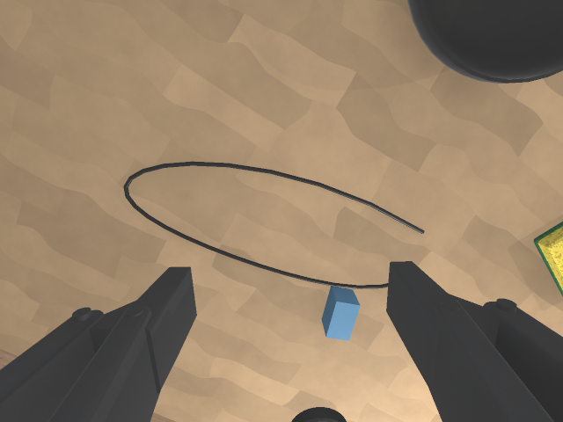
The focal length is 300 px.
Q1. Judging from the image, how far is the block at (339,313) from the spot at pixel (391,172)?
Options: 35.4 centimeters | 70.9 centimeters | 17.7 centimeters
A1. 17.7 centimeters

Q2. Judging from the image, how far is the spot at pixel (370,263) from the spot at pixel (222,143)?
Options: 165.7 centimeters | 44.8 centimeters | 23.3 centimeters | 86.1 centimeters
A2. 23.3 centimeters

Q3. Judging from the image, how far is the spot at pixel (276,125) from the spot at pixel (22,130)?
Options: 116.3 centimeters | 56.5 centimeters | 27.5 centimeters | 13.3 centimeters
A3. 27.5 centimeters

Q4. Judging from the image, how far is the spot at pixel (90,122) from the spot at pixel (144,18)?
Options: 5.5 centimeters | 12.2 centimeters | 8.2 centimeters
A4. 12.2 centimeters

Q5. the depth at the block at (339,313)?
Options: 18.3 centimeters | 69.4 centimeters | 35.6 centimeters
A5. 35.6 centimeters

